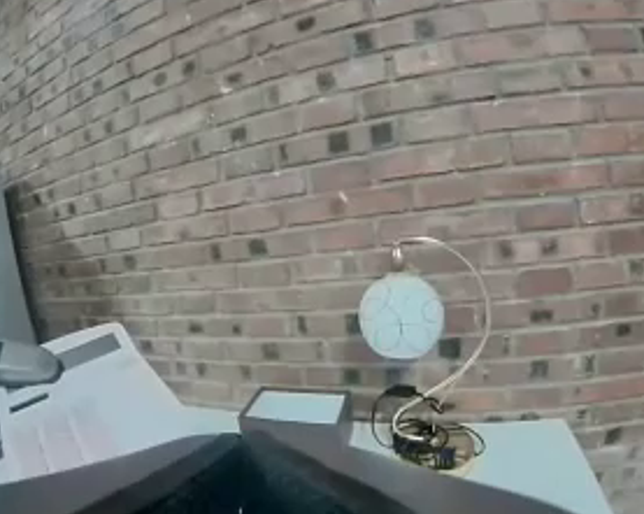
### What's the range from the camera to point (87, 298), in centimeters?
It's 87.1 cm away.

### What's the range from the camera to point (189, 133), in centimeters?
It's 70.8 cm away.

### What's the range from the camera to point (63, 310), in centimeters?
It's 90.8 cm away.

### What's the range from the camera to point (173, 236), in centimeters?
It's 76.5 cm away.

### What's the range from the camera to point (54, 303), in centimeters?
It's 91.2 cm away.

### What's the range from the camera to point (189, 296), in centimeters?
It's 78.7 cm away.

